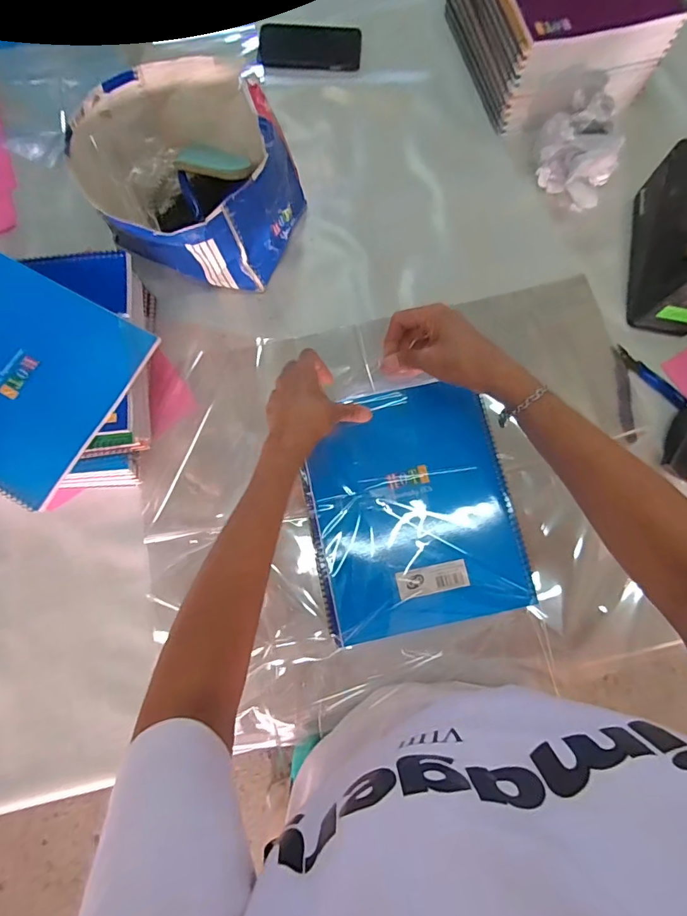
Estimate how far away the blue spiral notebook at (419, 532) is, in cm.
47.6
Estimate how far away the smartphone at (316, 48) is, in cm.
67.8
